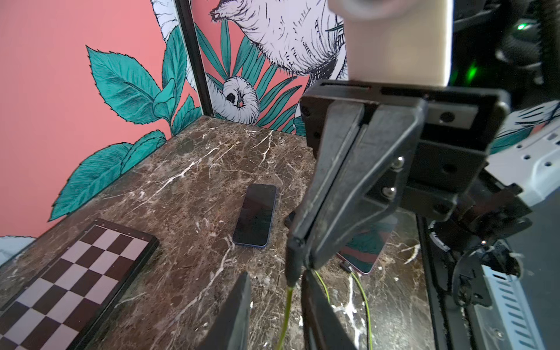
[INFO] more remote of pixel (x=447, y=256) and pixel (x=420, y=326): pixel (x=447, y=256)
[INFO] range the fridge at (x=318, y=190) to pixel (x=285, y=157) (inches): Fridge not visible.
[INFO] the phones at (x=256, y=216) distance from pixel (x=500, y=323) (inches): 15.9
